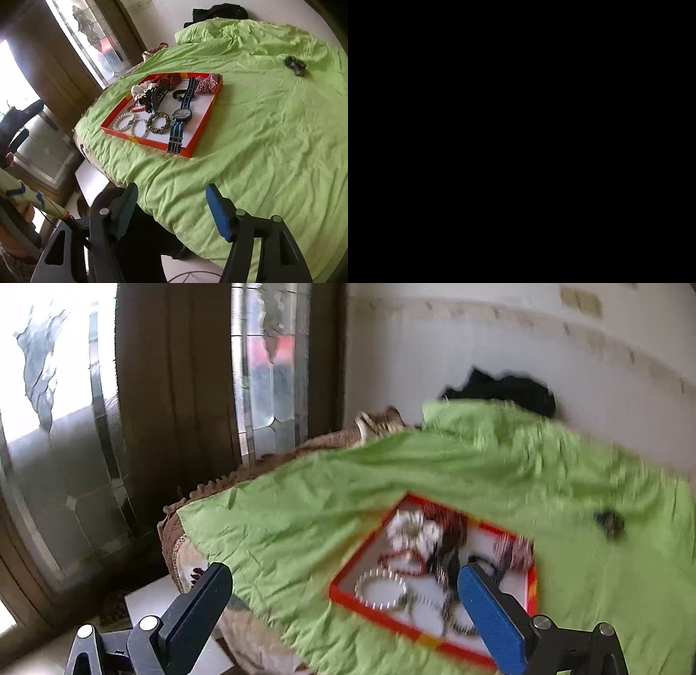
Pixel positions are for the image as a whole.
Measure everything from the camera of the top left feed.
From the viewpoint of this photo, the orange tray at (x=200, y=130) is 24.0 centimeters away.
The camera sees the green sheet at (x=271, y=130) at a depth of 20.5 centimeters.
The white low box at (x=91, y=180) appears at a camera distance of 60.7 centimeters.
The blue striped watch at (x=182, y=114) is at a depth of 27.3 centimeters.
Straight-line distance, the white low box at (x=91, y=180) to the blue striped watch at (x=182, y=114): 60.9 centimeters.
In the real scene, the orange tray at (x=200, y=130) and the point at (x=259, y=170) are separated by 12.6 centimeters, point to point.
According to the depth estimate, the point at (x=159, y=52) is 59.5 centimeters from the camera.
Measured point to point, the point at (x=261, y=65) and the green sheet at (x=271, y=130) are 33.0 centimeters apart.
